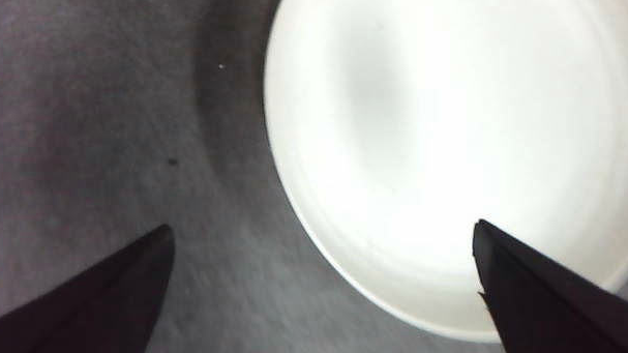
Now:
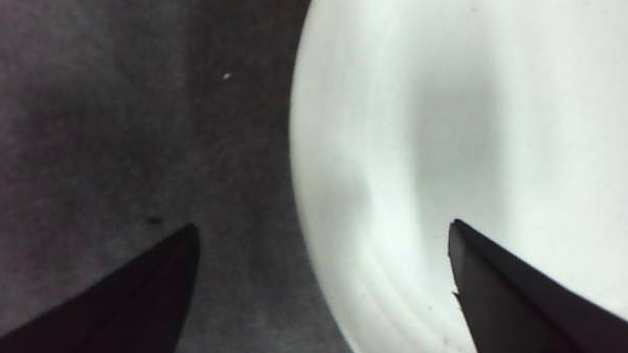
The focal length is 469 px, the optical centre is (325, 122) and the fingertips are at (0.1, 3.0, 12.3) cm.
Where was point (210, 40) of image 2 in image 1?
[210, 43]
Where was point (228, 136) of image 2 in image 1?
[222, 105]
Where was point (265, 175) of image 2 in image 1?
[247, 130]
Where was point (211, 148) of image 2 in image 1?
[211, 112]
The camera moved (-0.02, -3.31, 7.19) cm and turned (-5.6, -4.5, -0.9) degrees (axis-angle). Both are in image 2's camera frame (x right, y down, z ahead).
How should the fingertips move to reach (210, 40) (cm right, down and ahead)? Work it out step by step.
Same point in image 1: (210, 43)
Lens distortion: small
Without the rotation = (210, 43) rotated by (5.6, 4.5, 0.9) degrees = (248, -5)
Disparity in y = -5 - 40 = -45 px
Pixels from centre = -5 - 122 = -127 px
Depth = (focal length * move down - pixels from centre * move ahead) / disparity = (469 * (-3.31) - (-127) * 7.19) / (-45) = (-1552.39 - (-913.13)) / (-45) = -639.26 / (-45) = 14.2 cm
Right of the camera = (x - centre x) * depth / focal length = (210 - 325) * 14.2 / 469 = -3.5 cm
Down from the camera = (y - centre y) * depth / focal length = (40 - 122) * 14.2 / 469 = -2.5 cm
From the fingertips = (right, down, depth) - fingertips = (-3.5, -2.5, 14.2) - (0.1, 3.0, 12.3) = (-3.6, -5.5, 1.9) cm
Between the fingers? no
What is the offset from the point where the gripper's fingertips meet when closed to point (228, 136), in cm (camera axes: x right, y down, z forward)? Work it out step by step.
Same point in image 1: (222, 105)
Lens distortion: small
Without the rotation = (222, 105) rotated by (5.6, 4.5, 0.9) degrees = (260, 58)
Disparity in y = 58 - 136 = -78 px
Pixels from centre = 58 - 122 = -64 px
Depth = (focal length * move down - pixels from centre * move ahead) / disparity = (469 * (-3.31) - (-64) * 7.19) / (-78) = (-1552.39 - (-460.16)) / (-78) = -1092.23 / (-78) = 14.0 cm
Right of the camera = (x - centre x) * depth / focal length = (228 - 325) * 14.0 / 469 = -2.9 cm
Down from the camera = (y - centre y) * depth / focal length = (136 - 122) * 14.0 / 469 = 0.4 cm
From the fingertips = (right, down, depth) - fingertips = (-2.9, 0.4, 14.0) - (0.1, 3.0, 12.3) = (-3.0, -2.6, 1.7) cm
Between the fingers? no
